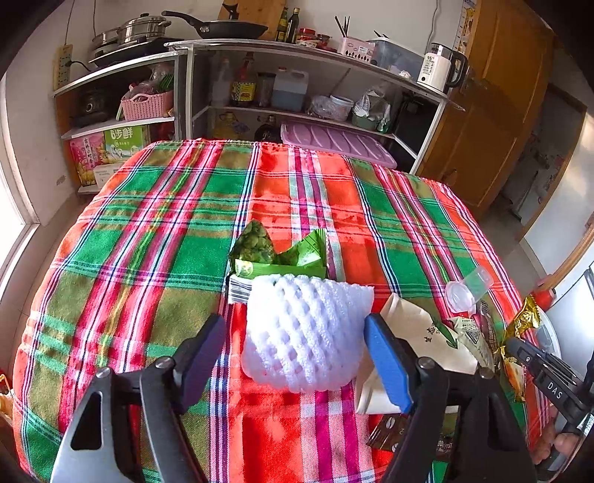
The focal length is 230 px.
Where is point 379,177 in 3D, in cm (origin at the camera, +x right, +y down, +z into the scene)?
(12.9, -11.7, 31.4)

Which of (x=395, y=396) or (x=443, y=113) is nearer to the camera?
(x=395, y=396)

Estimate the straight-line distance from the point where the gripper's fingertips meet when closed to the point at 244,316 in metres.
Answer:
0.034

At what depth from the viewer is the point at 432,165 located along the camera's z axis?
98.4 cm

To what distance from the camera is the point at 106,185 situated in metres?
0.208

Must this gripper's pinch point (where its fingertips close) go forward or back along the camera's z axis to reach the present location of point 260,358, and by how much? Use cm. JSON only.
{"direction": "back", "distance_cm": 3.5}

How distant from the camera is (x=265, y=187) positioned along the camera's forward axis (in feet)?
0.789

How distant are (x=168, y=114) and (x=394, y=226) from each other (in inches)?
33.10

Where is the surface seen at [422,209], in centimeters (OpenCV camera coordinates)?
(18.6, -6.6, 28.7)

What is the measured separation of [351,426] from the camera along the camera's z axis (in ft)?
0.344

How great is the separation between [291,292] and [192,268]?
0.309ft

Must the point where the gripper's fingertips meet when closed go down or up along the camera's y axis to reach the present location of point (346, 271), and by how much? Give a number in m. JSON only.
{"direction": "up", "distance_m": 0.022}

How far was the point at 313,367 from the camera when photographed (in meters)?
0.095

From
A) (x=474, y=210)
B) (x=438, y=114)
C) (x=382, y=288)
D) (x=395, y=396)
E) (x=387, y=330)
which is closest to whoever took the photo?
(x=395, y=396)

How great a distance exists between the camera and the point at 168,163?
24.9 centimetres

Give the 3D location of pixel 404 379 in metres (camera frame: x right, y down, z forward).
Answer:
(0.039, 0.043, 0.065)

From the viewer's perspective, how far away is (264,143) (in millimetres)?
304

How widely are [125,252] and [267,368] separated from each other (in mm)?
150

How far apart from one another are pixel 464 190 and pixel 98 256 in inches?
63.12

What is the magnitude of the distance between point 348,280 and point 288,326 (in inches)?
3.73

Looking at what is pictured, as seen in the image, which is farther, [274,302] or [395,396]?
[274,302]

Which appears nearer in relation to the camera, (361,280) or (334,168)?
(361,280)

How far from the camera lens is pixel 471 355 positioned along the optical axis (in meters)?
0.104

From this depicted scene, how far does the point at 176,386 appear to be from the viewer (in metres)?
0.060

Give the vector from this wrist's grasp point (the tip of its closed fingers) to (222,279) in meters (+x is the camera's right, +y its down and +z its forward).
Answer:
(-0.050, -0.018, 0.027)

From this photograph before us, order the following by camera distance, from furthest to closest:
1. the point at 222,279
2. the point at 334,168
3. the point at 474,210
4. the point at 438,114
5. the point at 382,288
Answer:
the point at 474,210, the point at 438,114, the point at 334,168, the point at 382,288, the point at 222,279

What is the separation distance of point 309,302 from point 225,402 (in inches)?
2.96
